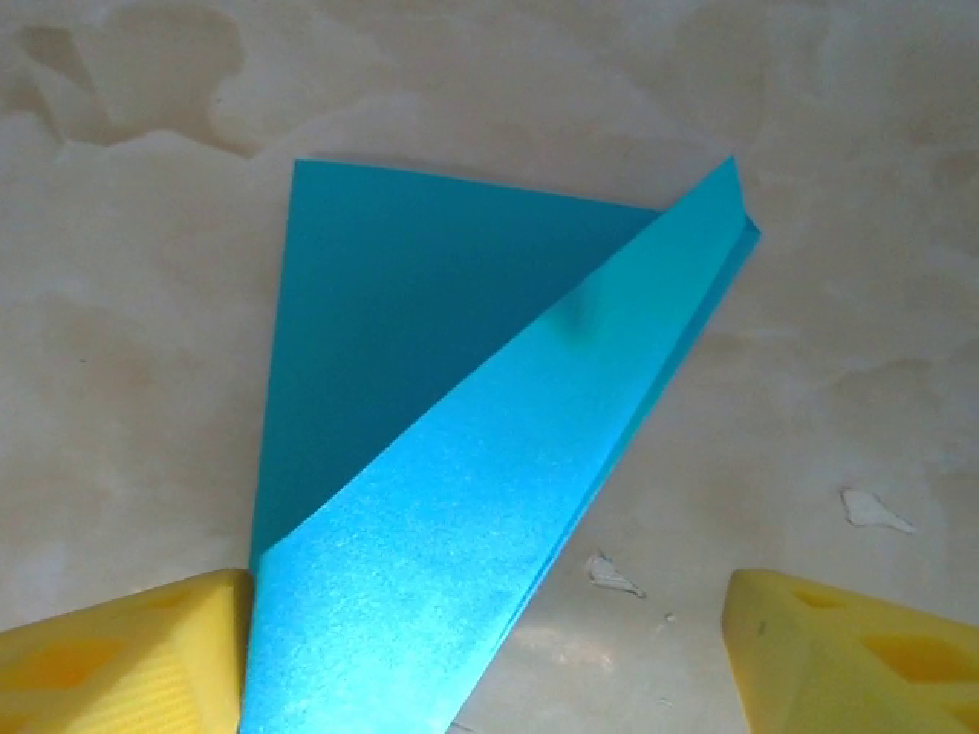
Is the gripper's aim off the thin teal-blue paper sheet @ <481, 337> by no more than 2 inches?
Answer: yes
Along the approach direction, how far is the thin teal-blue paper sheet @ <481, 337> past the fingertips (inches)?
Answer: The along-axis distance from the fingertips to the thin teal-blue paper sheet @ <481, 337> works out to 1.1 inches.
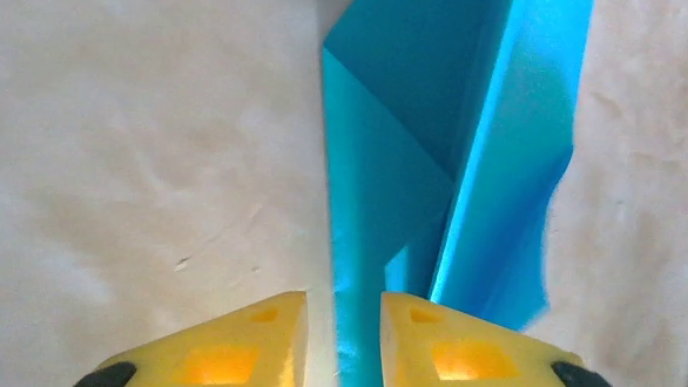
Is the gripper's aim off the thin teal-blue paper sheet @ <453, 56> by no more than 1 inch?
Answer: no
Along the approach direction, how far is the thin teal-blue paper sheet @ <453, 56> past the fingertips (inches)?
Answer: The along-axis distance from the fingertips to the thin teal-blue paper sheet @ <453, 56> works out to 2.2 inches.
